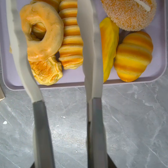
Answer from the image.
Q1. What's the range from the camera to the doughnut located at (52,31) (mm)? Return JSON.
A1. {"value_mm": 220}

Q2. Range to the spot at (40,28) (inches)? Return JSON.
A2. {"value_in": 10.0}

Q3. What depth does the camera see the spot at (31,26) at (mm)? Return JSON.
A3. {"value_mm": 237}

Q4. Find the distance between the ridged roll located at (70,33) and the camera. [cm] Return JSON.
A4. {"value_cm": 24.3}

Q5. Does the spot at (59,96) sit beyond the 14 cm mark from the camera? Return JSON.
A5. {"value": true}

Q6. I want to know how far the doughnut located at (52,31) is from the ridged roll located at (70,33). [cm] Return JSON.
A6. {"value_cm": 3.9}

